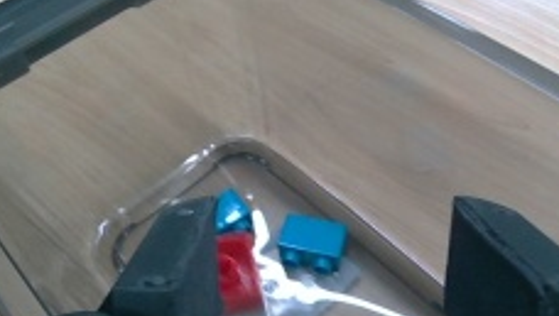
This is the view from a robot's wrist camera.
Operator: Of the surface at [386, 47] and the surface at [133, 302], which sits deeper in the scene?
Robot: The surface at [386, 47].
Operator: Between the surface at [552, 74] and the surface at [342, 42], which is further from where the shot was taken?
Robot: The surface at [342, 42].
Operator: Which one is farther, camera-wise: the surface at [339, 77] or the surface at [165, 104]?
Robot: The surface at [165, 104].
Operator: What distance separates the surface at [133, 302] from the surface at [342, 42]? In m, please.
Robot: 0.176 m.
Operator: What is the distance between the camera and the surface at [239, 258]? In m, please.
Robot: 0.253 m.
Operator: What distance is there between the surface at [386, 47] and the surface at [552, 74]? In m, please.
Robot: 0.064 m.
